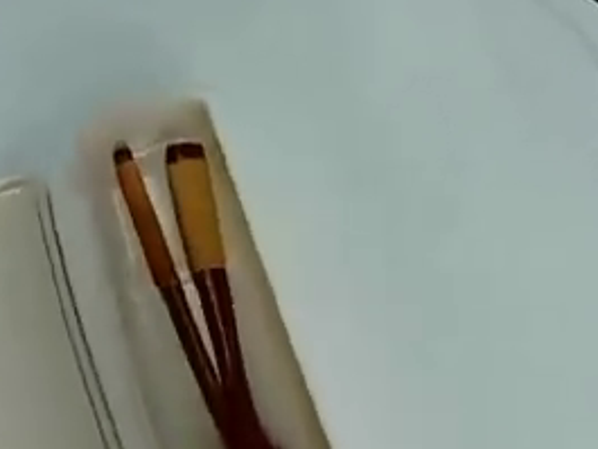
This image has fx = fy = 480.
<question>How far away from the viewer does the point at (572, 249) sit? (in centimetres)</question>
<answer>The point at (572, 249) sits about 19.8 cm away.</answer>
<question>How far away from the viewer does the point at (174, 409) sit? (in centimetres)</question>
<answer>The point at (174, 409) sits about 14.4 cm away.</answer>
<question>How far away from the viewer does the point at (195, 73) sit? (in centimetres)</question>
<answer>The point at (195, 73) sits about 21.0 cm away.</answer>
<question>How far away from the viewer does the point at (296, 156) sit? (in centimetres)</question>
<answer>The point at (296, 156) sits about 19.6 cm away.</answer>
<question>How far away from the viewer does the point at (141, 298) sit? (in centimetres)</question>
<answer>The point at (141, 298) sits about 15.8 cm away.</answer>
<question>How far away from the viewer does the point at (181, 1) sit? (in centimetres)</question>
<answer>The point at (181, 1) sits about 23.2 cm away.</answer>
